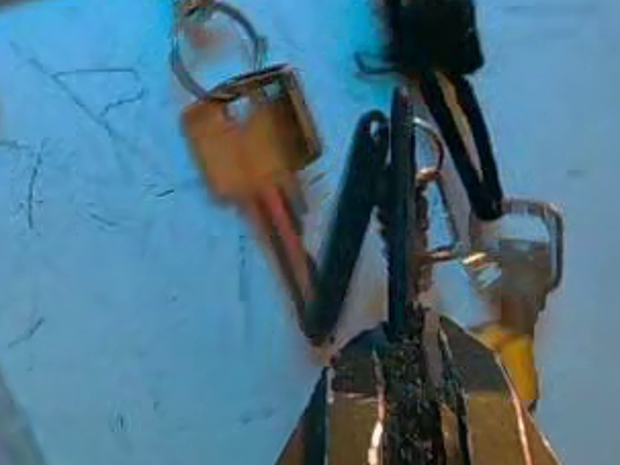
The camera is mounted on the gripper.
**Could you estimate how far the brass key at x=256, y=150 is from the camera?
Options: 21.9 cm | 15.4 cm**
15.4 cm

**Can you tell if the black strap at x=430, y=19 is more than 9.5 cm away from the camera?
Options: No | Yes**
Yes

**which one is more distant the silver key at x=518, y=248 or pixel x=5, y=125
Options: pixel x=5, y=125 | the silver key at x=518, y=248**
the silver key at x=518, y=248

